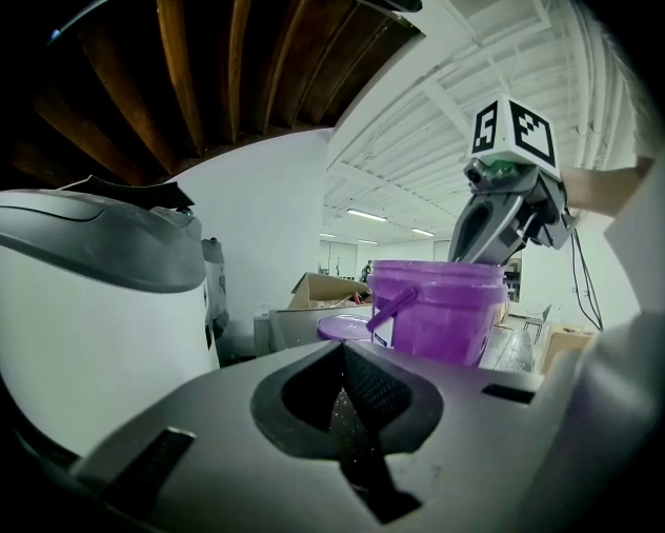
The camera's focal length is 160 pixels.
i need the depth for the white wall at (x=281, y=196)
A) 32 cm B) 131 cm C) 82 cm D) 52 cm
B)
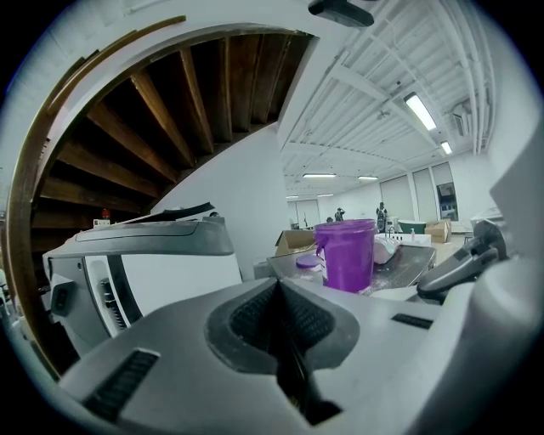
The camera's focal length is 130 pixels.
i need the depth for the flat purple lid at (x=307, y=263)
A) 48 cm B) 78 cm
A)
